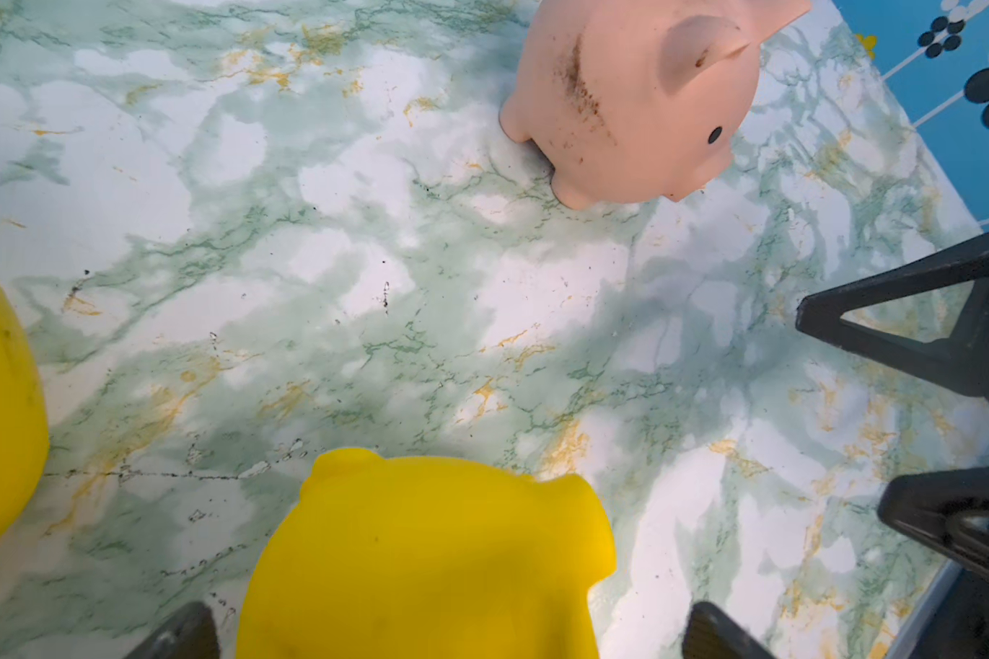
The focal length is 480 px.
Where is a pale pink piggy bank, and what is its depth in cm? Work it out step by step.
Position in the image: (636, 86)
Edge pixels: (528, 32), (739, 125)
Apparent size = sqrt((739 - 528)^2 + (125 - 32)^2) = 231 px
True size: about 10.5 cm
Distance from the camera = focal length * true size / apparent size = 480 * 10.5 / 231 = 21.8 cm
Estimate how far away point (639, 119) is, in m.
0.213
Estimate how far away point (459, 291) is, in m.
0.241
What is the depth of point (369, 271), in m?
0.227
